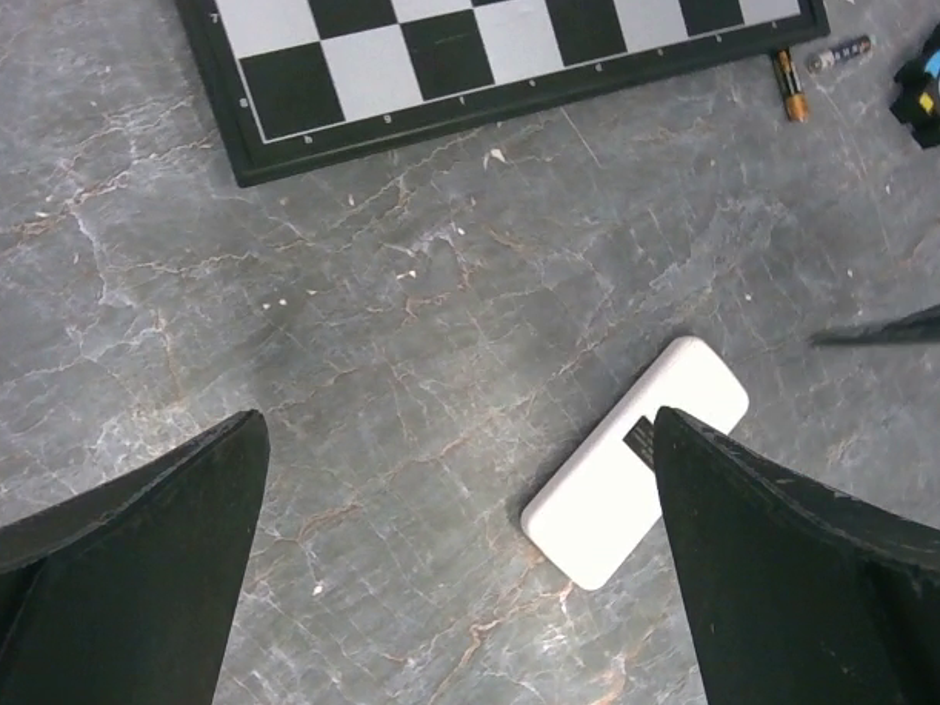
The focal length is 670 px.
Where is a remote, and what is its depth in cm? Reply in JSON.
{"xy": [590, 514], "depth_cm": 32.2}
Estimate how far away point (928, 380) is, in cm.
40.2
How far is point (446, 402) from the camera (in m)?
0.32
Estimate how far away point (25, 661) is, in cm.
6.8
